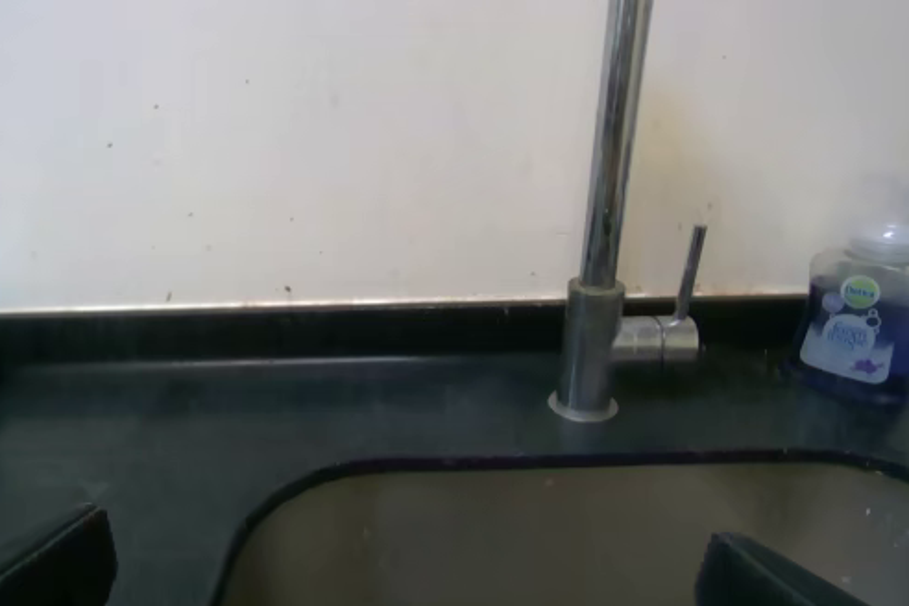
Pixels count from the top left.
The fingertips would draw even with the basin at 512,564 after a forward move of 17.2 centimetres.
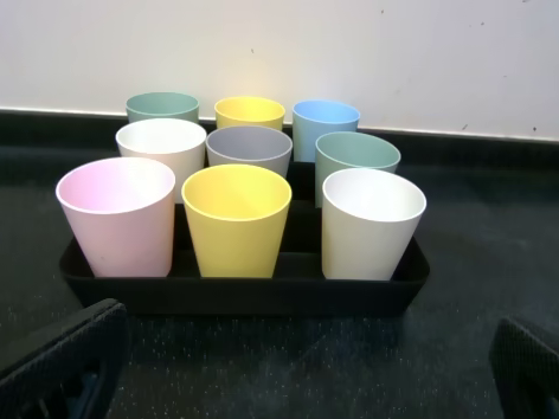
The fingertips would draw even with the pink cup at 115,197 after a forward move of 19.7 centimetres.
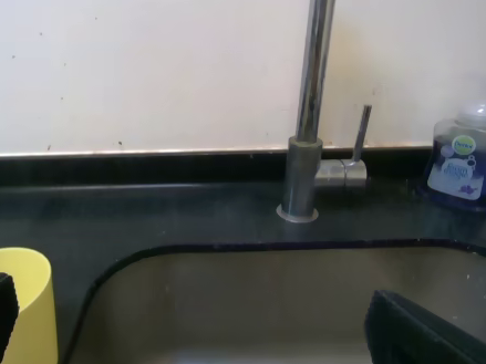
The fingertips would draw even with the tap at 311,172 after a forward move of 27.7 centimetres.
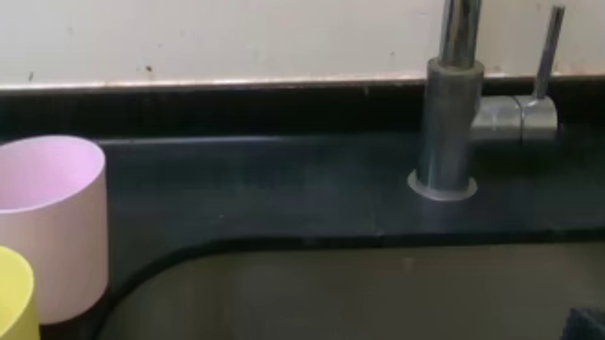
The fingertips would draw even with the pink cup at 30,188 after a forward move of 21.2 centimetres.
